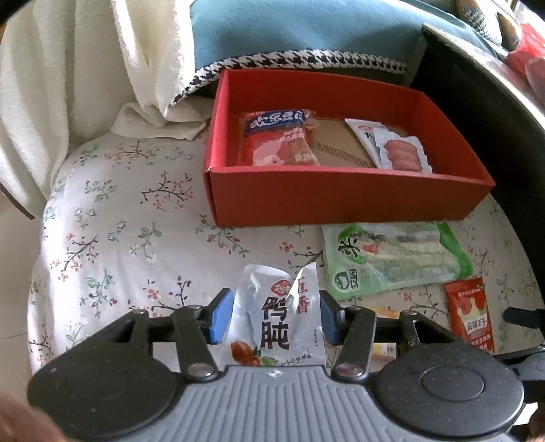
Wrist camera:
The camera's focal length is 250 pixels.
range to the spot at [314, 242]	218 millimetres.
the spot at [439, 246] to the spot at [355, 187] dist	114 millimetres.
which nearer the spot at [439, 246] vs the spot at [296, 82]	The spot at [439, 246].
z offset the spot at [405, 43] from the spot at [175, 241]	62 millimetres.
the spot at [316, 322] distance from lens	133 millimetres.
estimated depth of the spot at [355, 187]	185 millimetres.
distance between the spot at [175, 241] and the spot at [296, 82]	235 millimetres.
